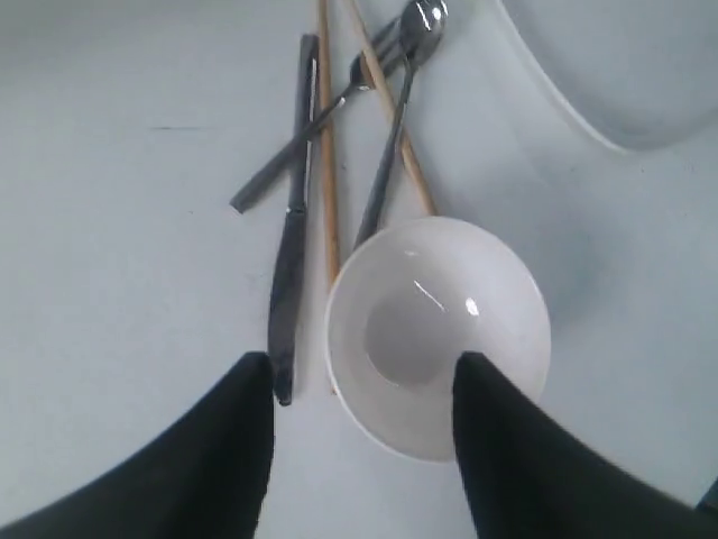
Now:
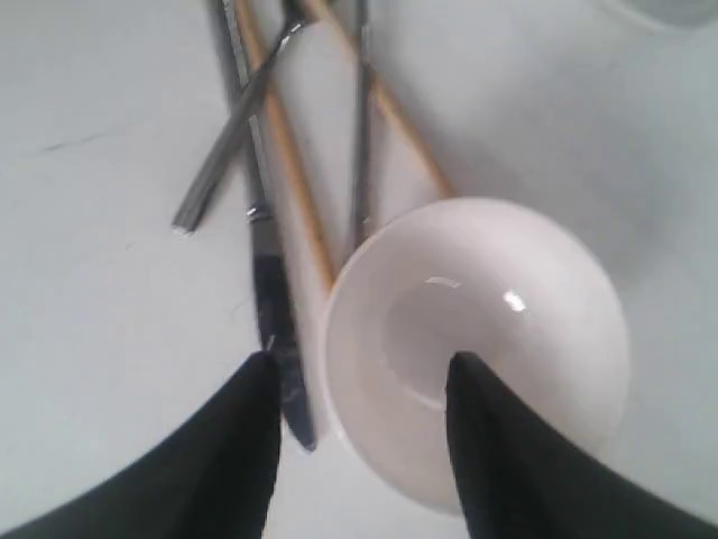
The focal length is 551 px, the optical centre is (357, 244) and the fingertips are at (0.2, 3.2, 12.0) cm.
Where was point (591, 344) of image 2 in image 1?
[524, 347]
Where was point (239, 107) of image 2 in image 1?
[302, 132]
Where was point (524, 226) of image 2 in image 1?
[489, 244]
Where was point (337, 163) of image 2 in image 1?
[361, 186]
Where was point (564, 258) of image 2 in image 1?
[514, 273]
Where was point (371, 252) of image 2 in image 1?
[369, 250]
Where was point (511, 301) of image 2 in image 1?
[469, 306]
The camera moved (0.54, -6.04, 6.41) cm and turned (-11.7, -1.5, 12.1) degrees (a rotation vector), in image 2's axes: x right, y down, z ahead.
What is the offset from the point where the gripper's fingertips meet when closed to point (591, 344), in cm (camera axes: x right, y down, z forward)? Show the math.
In image 1: (524, 347)
Lens distortion: small
Without the rotation = (524, 347) rotated by (11.7, 1.5, -12.1) degrees = (544, 196)
Disparity in y = 196 − 344 = -148 px
Pixels from centre = 196 − 244 = -48 px
Depth = (focal length × move down − pixels from centre × move ahead) ÷ disparity = (551 × (-6.04) − (-48) × 6.41) ÷ (-148) = (-3328.04 − (-307.68)) ÷ (-148) = -3020.36 ÷ (-148) = 20.4 cm
Right of the camera = (x − centre x) × depth ÷ focal length = (591 − 357) × 20.4 ÷ 551 = 8.7 cm
Down from the camera = (y − centre y) × depth ÷ focal length = (344 − 244) × 20.4 ÷ 551 = 3.7 cm
Offset = (right, down, depth) − fingertips = (8.7, 3.7, 20.4) − (0.2, 3.2, 12.0) = (8.5, 0.5, 8.4) cm
If I closed now, would that point be between the fingertips? no
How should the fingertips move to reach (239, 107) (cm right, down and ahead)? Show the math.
In image 1: (302, 132)
Lens distortion: small
Without the rotation = (302, 132) rotated by (11.7, 1.5, -12.1) degrees = (278, 23)
Disparity in y = 23 − 107 = -84 px
Pixels from centre = 23 − 244 = -221 px
Depth = (focal length × move down − pixels from centre × move ahead) ÷ disparity = (551 × (-6.04) − (-221) × 6.41) ÷ (-84) = (-3328.04 − (-1416.61)) ÷ (-84) = -1911.43 ÷ (-84) = 22.8 cm
Right of the camera = (x − centre x) × depth ÷ focal length = (239 − 357) × 22.8 ÷ 551 = -4.9 cm
Down from the camera = (y − centre y) × depth ÷ focal length = (107 − 244) × 22.8 ÷ 551 = -5.7 cm
Offset = (right, down, depth) − fingertips = (-4.9, -5.7, 22.8) − (0.2, 3.2, 12.0) = (-5.1, -8.9, 10.8) cm
If I closed now, would that point be between the fingertips? no
